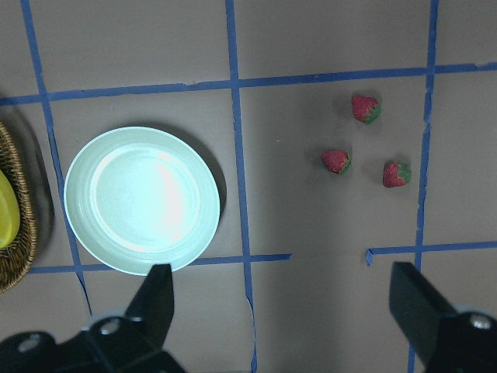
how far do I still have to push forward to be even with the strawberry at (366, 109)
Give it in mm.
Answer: 288mm
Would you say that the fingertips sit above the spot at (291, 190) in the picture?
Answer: no
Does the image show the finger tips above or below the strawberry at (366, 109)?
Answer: below
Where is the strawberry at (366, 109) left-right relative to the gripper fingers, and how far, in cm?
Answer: right: 11cm
